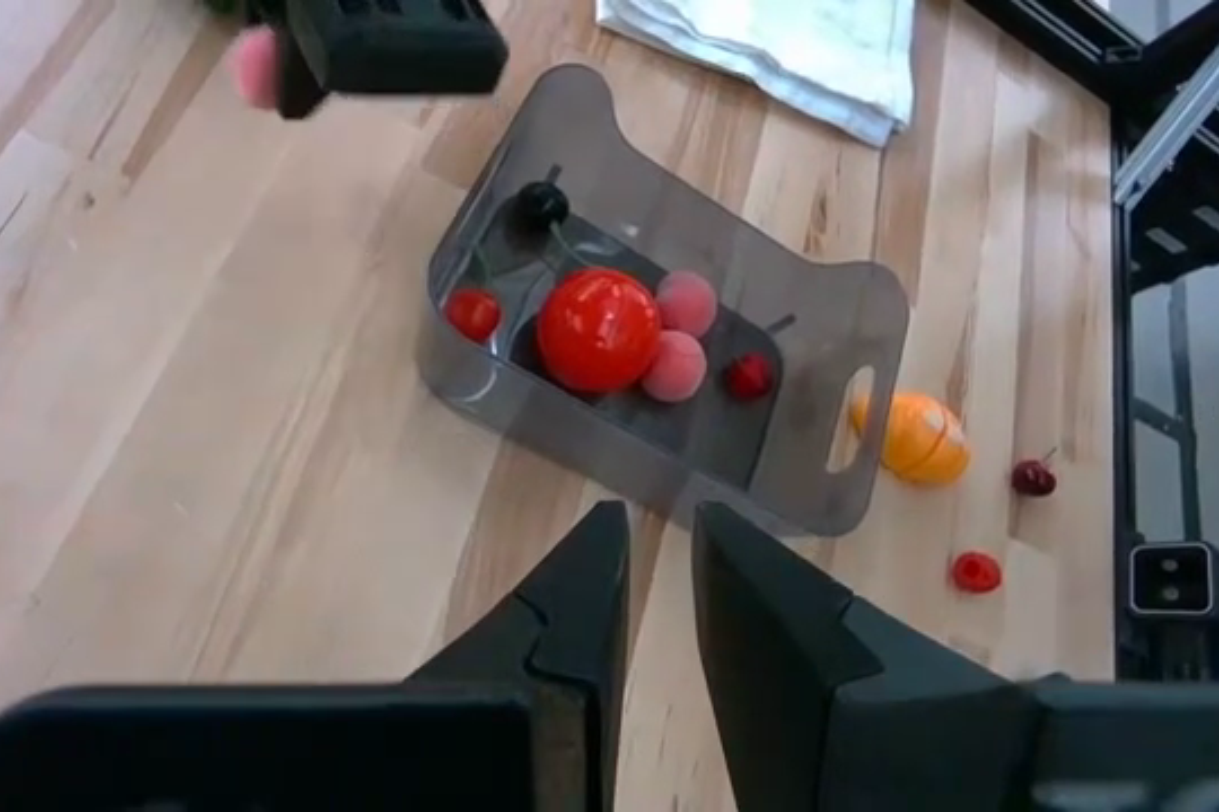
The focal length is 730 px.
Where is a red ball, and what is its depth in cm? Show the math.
Position in the image: (597, 330)
Edge pixels: (599, 269), (599, 393)
Size in the image = 393 - 269 = 124 px
Physical size: about 5.5 cm
Depth = focal length * physical size / size in the image = 730 * 5.5 / 124 = 32.4 cm
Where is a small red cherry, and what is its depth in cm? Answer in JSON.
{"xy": [748, 371], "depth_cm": 37.4}
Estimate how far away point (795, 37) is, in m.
0.471
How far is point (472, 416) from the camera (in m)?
0.322
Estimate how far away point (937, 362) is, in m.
0.457
